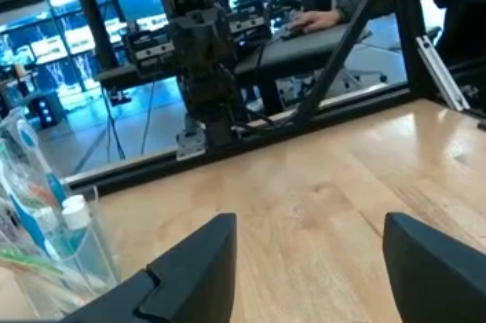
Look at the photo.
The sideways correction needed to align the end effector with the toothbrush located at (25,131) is 22 centimetres to the left.
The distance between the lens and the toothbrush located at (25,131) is 38 centimetres.
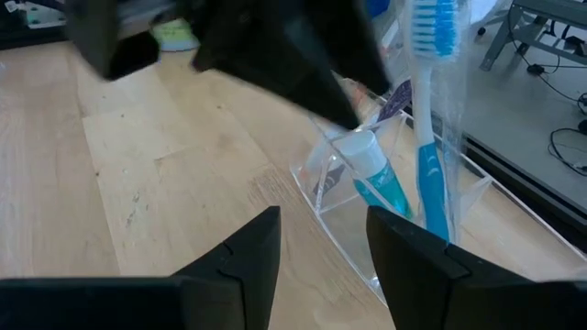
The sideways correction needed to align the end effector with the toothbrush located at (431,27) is 4 centimetres to the right.
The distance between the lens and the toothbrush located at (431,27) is 10 centimetres.
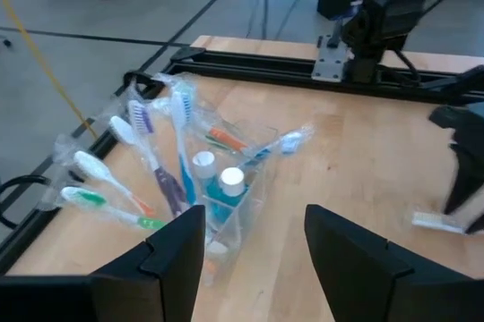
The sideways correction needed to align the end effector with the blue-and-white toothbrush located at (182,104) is 5 centimetres to the left.
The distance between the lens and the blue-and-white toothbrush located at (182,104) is 24 centimetres.
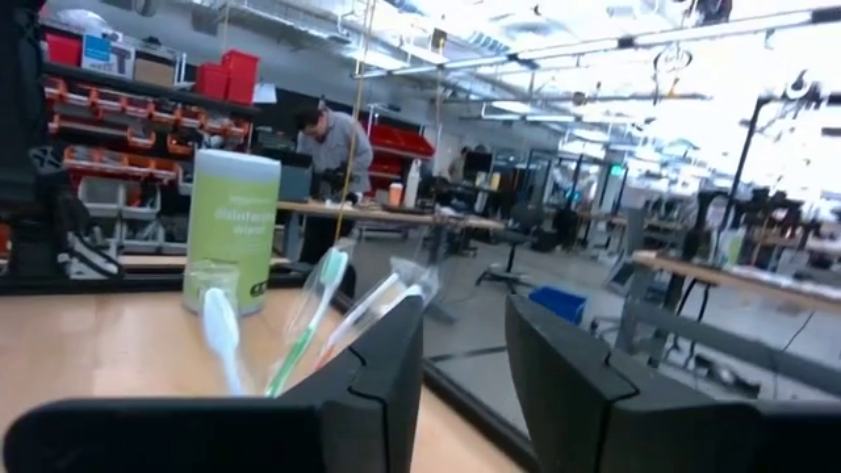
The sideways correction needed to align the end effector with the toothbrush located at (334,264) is 8 centimetres to the left.
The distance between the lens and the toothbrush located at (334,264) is 33 centimetres.
